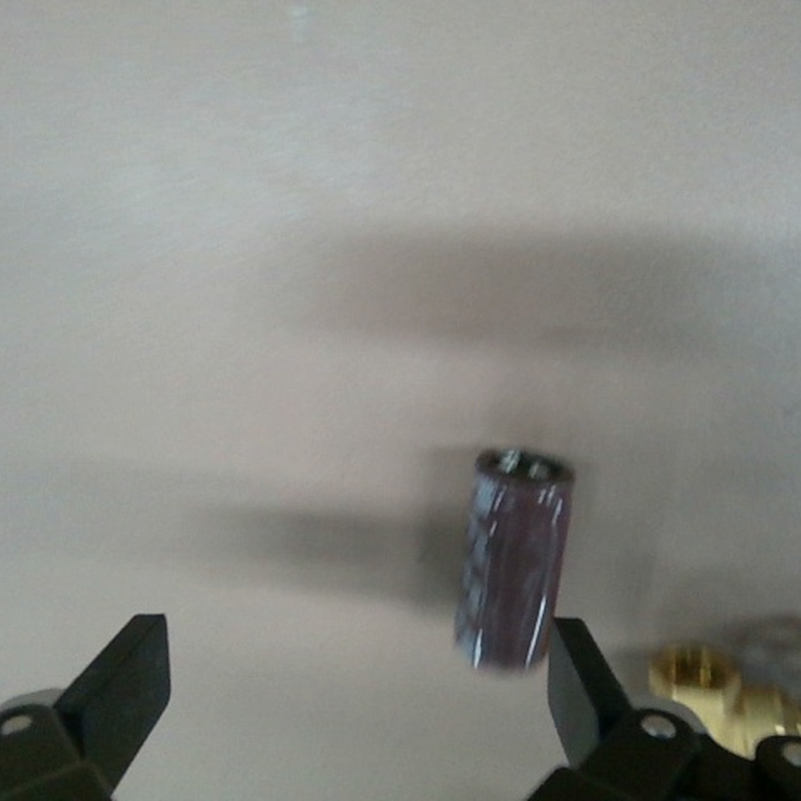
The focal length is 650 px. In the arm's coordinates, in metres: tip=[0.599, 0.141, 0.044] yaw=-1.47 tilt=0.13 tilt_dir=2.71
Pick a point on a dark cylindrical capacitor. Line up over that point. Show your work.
Dark cylindrical capacitor: at (521, 499)
Where the gripper would land: (379, 559)
Error right in the image ≈ 0.044 m
Error up in the image ≈ 0.030 m
Image right, in the arm's axes = (cos(yaw), sin(yaw)) = (cos(-1.47), sin(-1.47)) = (0.101, -0.995)
Image up, in the arm's axes = (-sin(yaw), cos(yaw)) = (0.995, 0.101)
Move = error right × image right + error up × image up = 0.044 × (0.101, -0.995) + 0.030 × (0.995, 0.101) = (0.034, -0.041) m
New position = tip + move = (0.599, 0.141) + (0.034, -0.041) = (0.633, 0.100) m
Distance to move = √(0.034² + (-0.041)²) = 0.053 m
Lined up already (within 0.02 m)? 0.053 ≥ 0.02, so no
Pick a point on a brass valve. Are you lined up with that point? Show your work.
Brass valve: at (700, 676)
Where the gripper would land: (379, 559)
Error right in the image ≈ 0.102 m
Error up in the image ≈ -0.032 m
Image right, in the arm's axes = (cos(yaw), sin(yaw)) = (cos(-1.47), sin(-1.47)) = (0.101, -0.995)
Image up, in the arm's axes = (-sin(yaw), cos(yaw)) = (0.995, 0.101)
Move = error right × image right + error up × image up = 0.102 × (0.101, -0.995) + (-0.032) × (0.995, 0.101) = (-0.022, -0.105) m
New position = tip + move = (0.599, 0.141) + (-0.022, -0.105) = (0.577, 0.036) m
Distance to move = √((-0.022)² + (-0.105)²) = 0.107 m
Lined up (within 0.02 m)? 0.107 ≥ 0.02, so no
